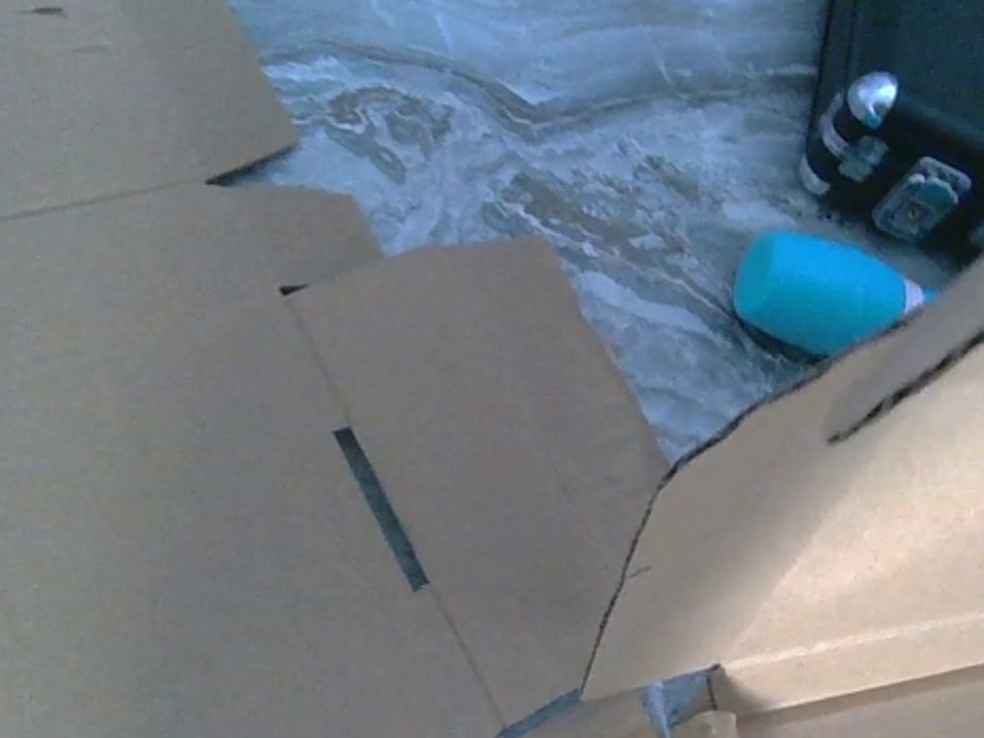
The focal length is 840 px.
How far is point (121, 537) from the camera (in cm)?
23.5
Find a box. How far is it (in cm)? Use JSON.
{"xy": [270, 486], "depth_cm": 25.2}
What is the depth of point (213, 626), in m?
0.234
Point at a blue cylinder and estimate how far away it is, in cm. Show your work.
Position in the image: (817, 295)
Edges: (802, 350), (854, 248)
Apparent size = √((854 − 802)² + (350 − 248)²) = 114 px
Physical size ≈ 4.5 cm
Distance = focal length × physical size ÷ apparent size = 840 × 4.5 ÷ 114 = 33.2 cm
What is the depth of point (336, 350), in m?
0.275
